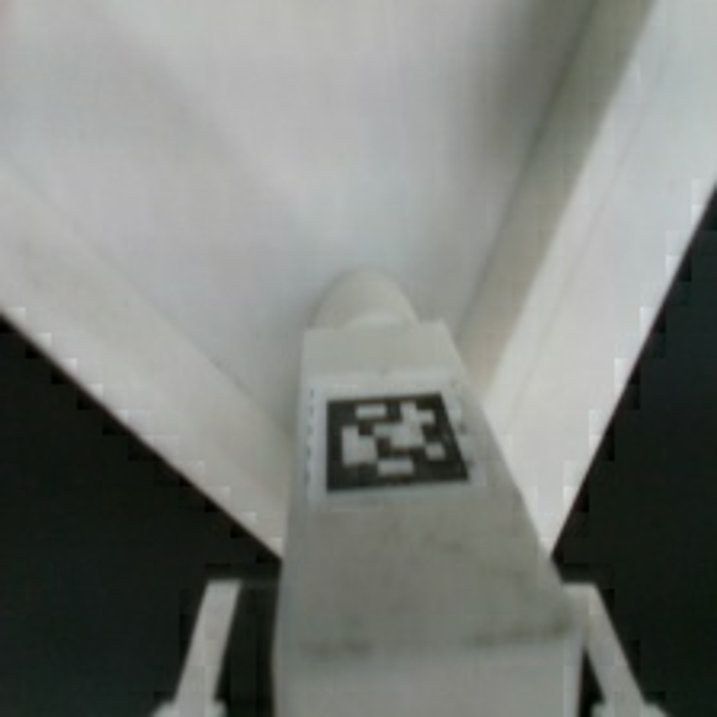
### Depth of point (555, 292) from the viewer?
Roughly 11.0 cm from the viewpoint.

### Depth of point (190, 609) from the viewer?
Roughly 14.7 cm from the viewpoint.

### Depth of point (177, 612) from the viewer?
Roughly 14.6 cm from the viewpoint.

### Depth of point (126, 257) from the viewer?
Roughly 12.6 cm from the viewpoint.

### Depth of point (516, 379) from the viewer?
Roughly 11.3 cm from the viewpoint.

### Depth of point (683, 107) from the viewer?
Roughly 10.6 cm from the viewpoint.

